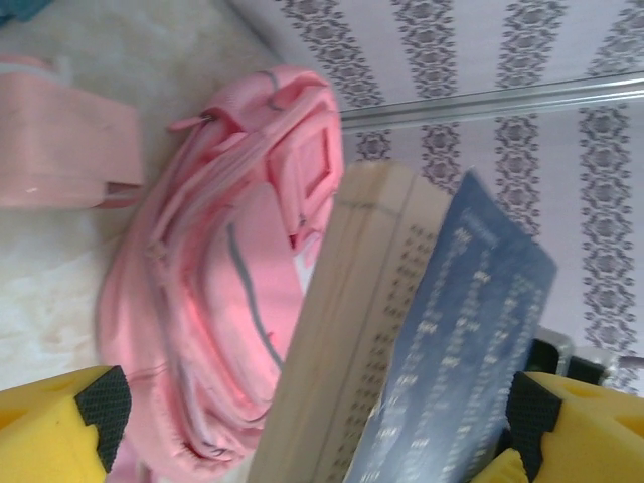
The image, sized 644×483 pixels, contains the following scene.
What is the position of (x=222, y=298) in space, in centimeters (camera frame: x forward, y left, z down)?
(34.1, 8.0, 4.6)

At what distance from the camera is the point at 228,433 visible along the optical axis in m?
0.359

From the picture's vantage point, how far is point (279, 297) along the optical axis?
1.432 feet

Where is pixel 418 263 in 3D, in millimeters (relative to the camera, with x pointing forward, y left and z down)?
(132, -34, 6)

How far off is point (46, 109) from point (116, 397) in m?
0.174

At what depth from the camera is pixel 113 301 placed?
0.928 feet

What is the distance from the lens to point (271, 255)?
16.11 inches

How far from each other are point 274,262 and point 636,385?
0.637 meters

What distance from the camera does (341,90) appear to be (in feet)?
2.364

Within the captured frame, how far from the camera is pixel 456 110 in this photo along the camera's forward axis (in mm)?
746

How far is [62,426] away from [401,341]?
82 mm

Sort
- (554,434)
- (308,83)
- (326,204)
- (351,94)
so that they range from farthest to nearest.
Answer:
1. (351,94)
2. (326,204)
3. (308,83)
4. (554,434)

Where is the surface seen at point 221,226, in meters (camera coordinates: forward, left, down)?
(0.320, 0.075, -0.014)

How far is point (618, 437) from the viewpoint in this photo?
0.204 feet

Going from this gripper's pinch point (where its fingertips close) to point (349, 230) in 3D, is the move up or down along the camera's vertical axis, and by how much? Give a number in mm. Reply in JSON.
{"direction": "up", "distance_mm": 39}

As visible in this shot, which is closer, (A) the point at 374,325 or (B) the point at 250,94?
(A) the point at 374,325

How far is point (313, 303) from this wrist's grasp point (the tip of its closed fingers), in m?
0.041

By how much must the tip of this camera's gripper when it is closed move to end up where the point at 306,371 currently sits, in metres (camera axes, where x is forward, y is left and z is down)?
(0.033, 0.004, 0.006)

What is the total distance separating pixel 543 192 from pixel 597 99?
0.174m

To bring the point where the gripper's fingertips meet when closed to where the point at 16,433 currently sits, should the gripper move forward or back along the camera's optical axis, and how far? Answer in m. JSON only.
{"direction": "back", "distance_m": 0.032}

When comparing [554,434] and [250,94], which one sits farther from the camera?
[250,94]

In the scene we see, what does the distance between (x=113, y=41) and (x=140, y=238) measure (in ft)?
0.506

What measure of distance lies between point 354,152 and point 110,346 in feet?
2.159

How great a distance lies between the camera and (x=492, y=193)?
0.731 metres

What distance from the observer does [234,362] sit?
359 mm

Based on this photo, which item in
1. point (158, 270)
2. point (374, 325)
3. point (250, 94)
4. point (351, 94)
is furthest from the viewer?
point (351, 94)

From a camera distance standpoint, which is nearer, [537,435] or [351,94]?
[537,435]
